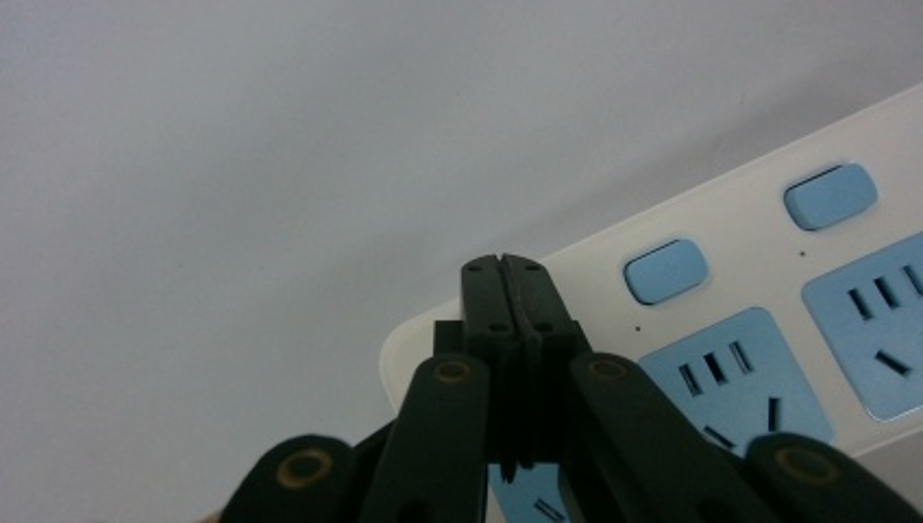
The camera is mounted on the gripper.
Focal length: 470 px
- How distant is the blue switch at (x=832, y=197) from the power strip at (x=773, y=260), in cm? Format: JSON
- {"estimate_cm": 2.0}
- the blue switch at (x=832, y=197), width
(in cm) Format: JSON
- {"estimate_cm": 1.2}
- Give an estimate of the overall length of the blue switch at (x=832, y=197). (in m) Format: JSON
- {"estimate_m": 0.020}
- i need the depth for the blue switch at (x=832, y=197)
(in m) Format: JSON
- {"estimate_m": 0.110}
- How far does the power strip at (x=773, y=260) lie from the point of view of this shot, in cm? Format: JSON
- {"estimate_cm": 11.1}
